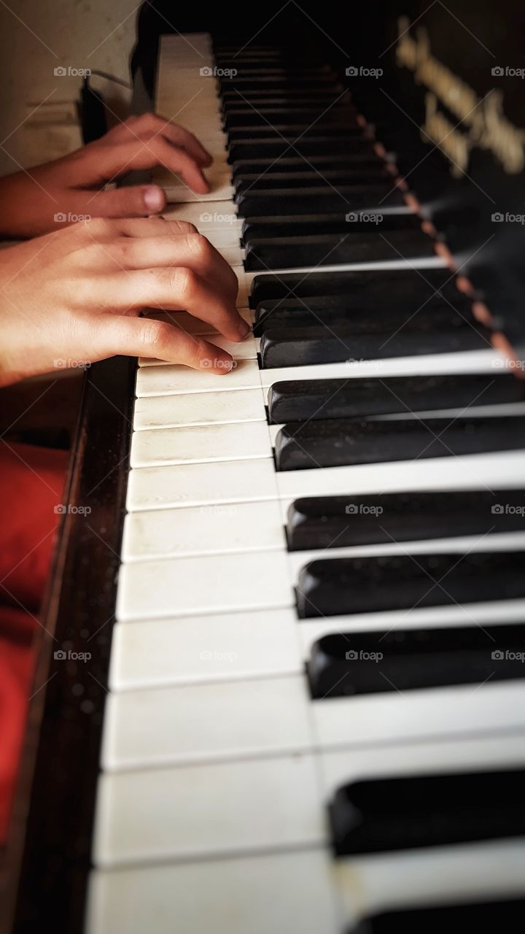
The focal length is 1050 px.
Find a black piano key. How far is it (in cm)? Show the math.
Position in the image: (388, 395)
Edges: (268, 403), (524, 387)
Span in pixels = √((524 - 268)² + (403 - 387)²) = 256 px
Real span ≈ 8.2 cm
Depth = focal length · real span / span in pixels = 1050 · 8.2 / 256 = 33.6 cm
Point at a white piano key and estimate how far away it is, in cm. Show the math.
Position in the image: (208, 810)
Edges: (95, 823), (318, 799)
Span in pixels = √((318 - 95)² + (823 - 799)²) = 224 px
Real span ≈ 5.2 cm
Depth = focal length · real span / span in pixels = 1050 · 5.2 / 224 = 24.4 cm
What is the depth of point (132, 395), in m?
0.36
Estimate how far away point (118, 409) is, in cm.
35.6
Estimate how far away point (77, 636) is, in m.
0.28
